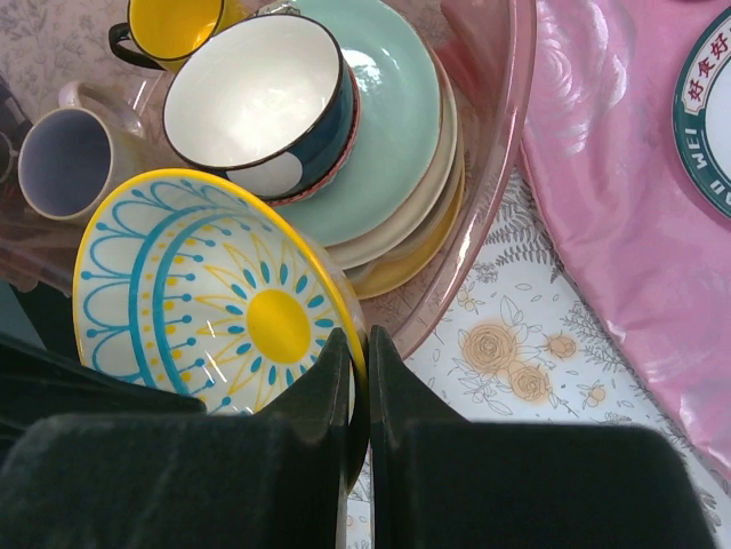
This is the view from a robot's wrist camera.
**How far does the camera sit from the spot at x=216, y=81?**
28.6 cm

**How far does the camera sit from the spot at x=43, y=40?**
49.7 cm

**depth of the spot at x=352, y=508**
38.8 cm

**Give me the range from the camera to the spot at x=289, y=398.**
8.6 cm

**Of the spot at x=643, y=145 and the spot at x=451, y=249, which one is farther from the camera?**
The spot at x=643, y=145

**How far does the camera sit from the spot at x=319, y=175?**
26.9 cm

**What is the direct line distance between the spot at x=216, y=81 and the spot at x=643, y=145?**
30.8 cm

